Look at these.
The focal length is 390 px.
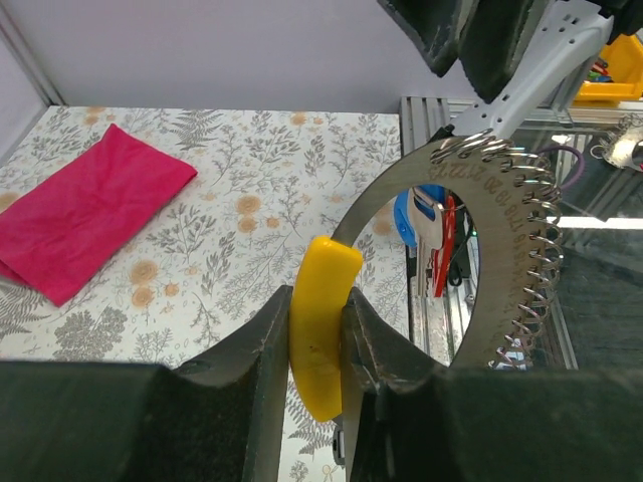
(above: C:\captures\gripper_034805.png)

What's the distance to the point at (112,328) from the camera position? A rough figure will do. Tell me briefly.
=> 50 cm from the camera.
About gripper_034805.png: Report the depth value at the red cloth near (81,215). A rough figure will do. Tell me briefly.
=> Estimated at 59 cm.
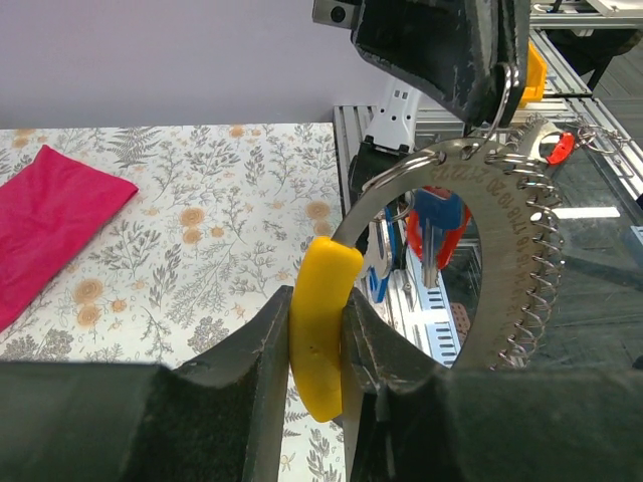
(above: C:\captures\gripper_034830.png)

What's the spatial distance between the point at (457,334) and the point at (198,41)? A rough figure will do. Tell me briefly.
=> ~66 cm
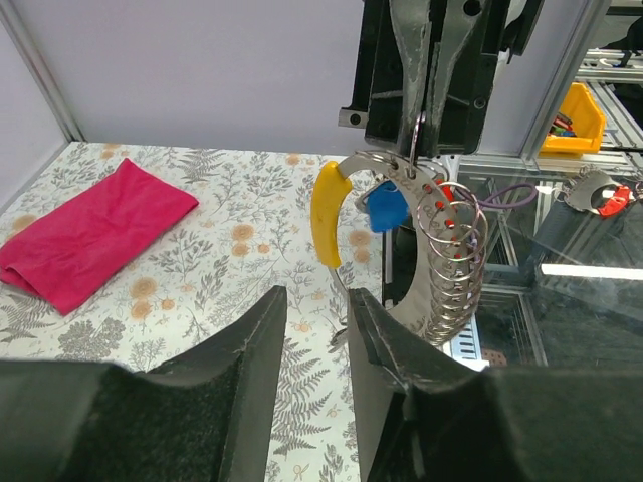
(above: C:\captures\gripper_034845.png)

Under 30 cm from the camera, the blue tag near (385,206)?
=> Yes.
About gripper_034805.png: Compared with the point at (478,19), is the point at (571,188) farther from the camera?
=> Yes.
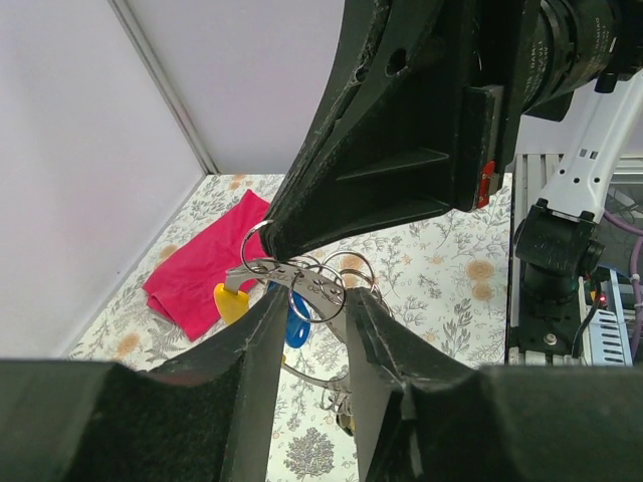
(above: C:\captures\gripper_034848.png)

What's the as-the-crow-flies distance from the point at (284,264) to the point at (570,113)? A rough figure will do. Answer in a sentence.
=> My estimate is 71 cm.
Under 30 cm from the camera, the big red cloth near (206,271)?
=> No.
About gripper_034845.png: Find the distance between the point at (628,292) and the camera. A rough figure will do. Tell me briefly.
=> Close to 59 cm.
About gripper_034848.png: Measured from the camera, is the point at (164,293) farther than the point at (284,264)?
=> Yes.
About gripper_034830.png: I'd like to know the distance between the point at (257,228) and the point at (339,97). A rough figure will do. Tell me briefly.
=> About 36 cm apart.
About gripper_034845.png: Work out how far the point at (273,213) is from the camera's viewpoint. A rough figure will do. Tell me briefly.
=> Estimated at 71 cm.
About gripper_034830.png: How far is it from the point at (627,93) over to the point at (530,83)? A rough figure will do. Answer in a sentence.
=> I'd say 236 cm.
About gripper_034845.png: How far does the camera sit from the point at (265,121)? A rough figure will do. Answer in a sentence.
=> It's roughly 85 cm from the lens.
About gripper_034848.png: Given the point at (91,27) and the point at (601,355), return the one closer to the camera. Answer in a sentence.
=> It's the point at (601,355).
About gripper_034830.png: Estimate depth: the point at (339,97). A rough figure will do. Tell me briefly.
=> Around 80 cm.
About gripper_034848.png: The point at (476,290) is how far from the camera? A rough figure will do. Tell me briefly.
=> Approximately 57 cm.
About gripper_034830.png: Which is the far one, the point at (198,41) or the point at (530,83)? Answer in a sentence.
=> The point at (530,83) is further away.
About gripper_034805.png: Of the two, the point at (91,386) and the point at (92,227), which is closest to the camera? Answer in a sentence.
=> It looks like the point at (91,386) is nearer.
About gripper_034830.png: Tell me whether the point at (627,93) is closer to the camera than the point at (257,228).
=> No.
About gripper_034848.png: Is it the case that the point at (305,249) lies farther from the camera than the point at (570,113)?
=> No.
